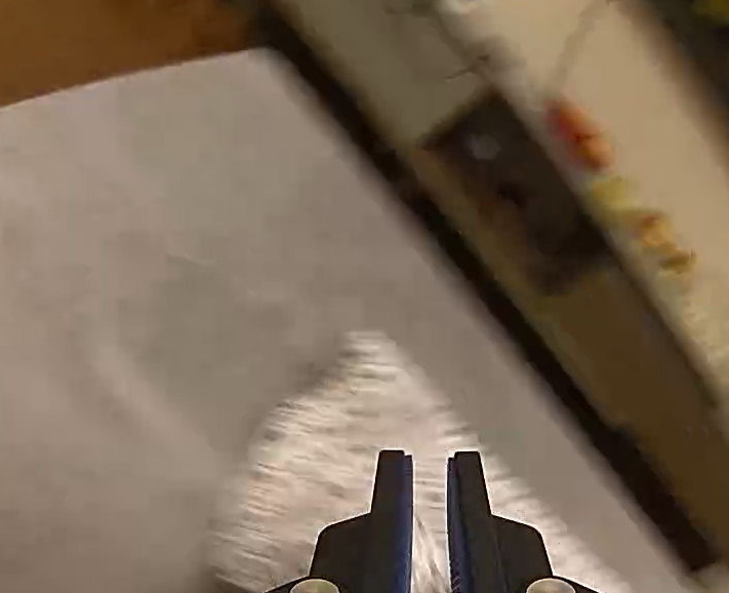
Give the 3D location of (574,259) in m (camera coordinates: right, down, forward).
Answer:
(0.600, -0.109, 1.747)

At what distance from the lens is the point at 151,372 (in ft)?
1.078

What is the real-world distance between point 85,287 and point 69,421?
7.9cm

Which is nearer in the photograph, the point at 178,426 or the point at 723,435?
the point at 178,426

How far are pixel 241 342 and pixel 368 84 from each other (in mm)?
1449

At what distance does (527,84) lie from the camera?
170.1cm

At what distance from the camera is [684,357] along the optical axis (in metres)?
1.681

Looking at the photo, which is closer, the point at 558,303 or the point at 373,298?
the point at 373,298

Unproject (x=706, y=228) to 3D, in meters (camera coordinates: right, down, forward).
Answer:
(1.116, -0.229, 1.856)

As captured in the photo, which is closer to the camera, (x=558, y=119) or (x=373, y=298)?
(x=373, y=298)

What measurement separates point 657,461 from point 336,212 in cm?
173.0

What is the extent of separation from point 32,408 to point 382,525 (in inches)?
8.87

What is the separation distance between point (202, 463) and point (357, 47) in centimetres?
154.9

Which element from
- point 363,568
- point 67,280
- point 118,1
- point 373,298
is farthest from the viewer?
point 118,1

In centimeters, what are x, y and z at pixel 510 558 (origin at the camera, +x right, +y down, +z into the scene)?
(2.3, 4.2, 9.3)

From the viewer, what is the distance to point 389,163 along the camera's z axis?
1814 mm

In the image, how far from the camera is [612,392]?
5.939ft

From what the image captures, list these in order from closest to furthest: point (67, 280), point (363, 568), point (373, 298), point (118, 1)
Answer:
point (363, 568) → point (67, 280) → point (373, 298) → point (118, 1)

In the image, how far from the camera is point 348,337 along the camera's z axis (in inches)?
18.63

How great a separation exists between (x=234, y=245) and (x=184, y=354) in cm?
10.7

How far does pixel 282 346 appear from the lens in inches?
16.43

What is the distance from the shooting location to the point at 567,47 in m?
1.776

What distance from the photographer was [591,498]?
610 mm
